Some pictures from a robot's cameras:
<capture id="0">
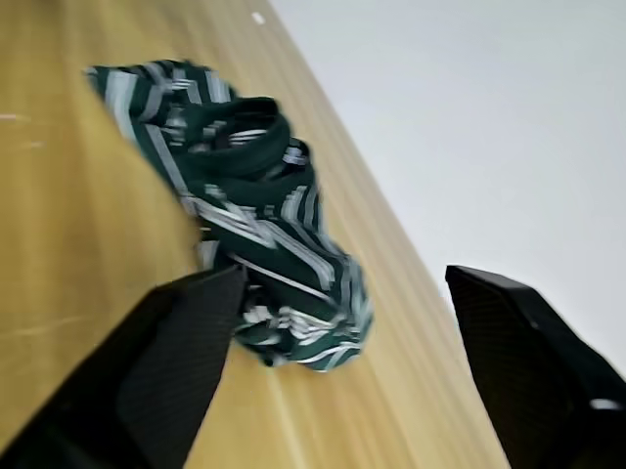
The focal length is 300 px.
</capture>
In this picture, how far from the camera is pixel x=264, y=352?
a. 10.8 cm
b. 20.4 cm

b

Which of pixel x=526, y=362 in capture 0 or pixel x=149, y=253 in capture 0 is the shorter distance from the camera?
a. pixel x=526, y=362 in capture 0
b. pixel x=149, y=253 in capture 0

a

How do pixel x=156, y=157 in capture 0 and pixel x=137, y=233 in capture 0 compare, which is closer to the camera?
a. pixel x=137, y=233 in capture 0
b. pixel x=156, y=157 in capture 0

a

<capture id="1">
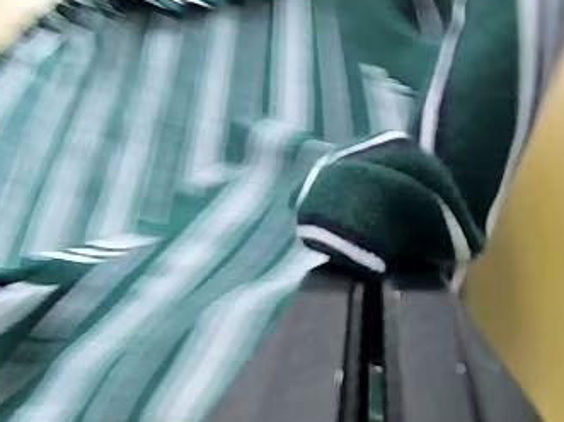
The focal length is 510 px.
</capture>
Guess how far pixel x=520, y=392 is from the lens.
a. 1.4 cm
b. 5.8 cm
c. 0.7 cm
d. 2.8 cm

b

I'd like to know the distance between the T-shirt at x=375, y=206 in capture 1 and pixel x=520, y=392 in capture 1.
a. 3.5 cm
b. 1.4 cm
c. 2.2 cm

a

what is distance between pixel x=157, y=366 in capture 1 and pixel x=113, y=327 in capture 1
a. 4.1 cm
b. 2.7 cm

b

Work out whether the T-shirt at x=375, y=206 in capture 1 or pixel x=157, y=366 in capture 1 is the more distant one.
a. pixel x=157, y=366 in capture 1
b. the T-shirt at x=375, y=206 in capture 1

a

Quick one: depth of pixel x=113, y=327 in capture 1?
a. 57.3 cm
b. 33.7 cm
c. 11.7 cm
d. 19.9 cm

d

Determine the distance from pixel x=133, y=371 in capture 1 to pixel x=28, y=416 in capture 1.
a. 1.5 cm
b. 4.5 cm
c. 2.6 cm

b

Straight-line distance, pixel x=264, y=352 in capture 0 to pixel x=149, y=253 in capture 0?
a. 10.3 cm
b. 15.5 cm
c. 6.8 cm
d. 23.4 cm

a

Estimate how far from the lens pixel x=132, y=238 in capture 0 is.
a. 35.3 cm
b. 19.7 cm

b

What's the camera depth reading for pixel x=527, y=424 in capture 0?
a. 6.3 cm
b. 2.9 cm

a

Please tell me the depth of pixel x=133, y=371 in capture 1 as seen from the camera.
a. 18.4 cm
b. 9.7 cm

a

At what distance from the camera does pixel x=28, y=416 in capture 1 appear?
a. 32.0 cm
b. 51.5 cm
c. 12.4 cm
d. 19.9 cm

d

